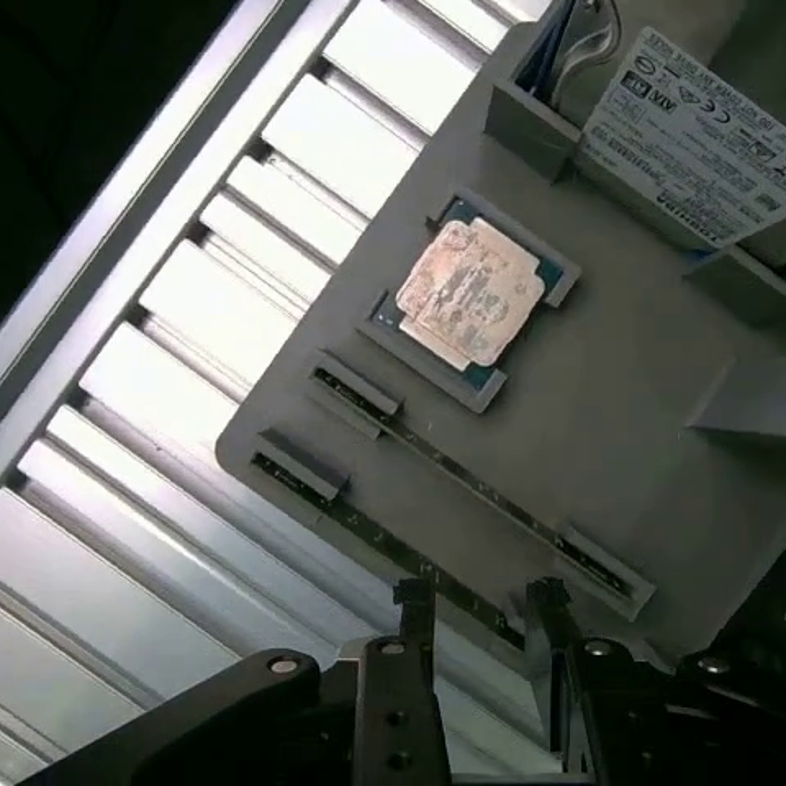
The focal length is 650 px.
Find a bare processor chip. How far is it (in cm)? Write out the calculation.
Position in the image: (472, 295)
Endpoints: (430, 349), (508, 238)
Size in the image = √((508 - 430)² + (349 - 238)²) = 136 px
True size ≈ 4.9 cm
Distance = focal length × true size / size in the image = 650 × 4.9 / 136 = 23.4 cm
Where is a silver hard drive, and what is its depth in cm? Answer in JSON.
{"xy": [731, 115], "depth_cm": 15.4}
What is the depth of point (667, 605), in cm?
24.4
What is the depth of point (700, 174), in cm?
18.6
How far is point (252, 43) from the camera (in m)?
0.25
